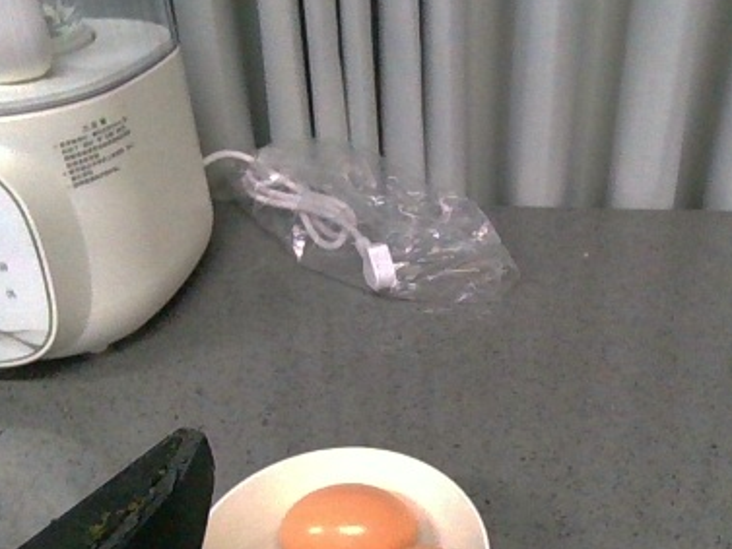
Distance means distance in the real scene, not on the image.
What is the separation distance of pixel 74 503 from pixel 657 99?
20.32 inches

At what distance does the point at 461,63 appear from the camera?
24.62 inches

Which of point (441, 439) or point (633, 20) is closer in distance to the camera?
point (441, 439)

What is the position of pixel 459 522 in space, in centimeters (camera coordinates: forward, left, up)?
(31.9, -3.9, -10.4)

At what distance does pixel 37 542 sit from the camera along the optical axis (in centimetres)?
7.9

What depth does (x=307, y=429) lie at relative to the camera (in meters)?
0.433

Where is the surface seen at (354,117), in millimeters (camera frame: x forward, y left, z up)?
(660, 9, 133)

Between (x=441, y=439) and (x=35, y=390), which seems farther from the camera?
(x=35, y=390)

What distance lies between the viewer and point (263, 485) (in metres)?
0.336

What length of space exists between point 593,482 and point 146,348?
0.291 metres

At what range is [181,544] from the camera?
9.3 cm

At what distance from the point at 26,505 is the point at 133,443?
5.9 centimetres

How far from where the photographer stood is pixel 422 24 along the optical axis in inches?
24.16

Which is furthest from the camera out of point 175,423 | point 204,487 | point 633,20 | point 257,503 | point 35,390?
point 633,20

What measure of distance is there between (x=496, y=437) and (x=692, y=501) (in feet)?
0.348

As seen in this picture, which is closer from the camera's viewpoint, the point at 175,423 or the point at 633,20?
the point at 175,423

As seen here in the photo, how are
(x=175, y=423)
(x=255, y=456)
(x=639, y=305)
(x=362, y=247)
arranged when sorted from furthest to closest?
(x=362, y=247) → (x=639, y=305) → (x=175, y=423) → (x=255, y=456)

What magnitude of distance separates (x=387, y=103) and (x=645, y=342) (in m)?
0.299

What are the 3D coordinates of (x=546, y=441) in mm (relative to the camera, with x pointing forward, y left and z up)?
(411, -98, -91)

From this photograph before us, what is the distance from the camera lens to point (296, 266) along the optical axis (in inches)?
23.23

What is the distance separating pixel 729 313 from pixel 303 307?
0.294 m

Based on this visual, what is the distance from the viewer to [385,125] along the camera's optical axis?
2.179 feet

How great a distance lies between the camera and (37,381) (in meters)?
0.487
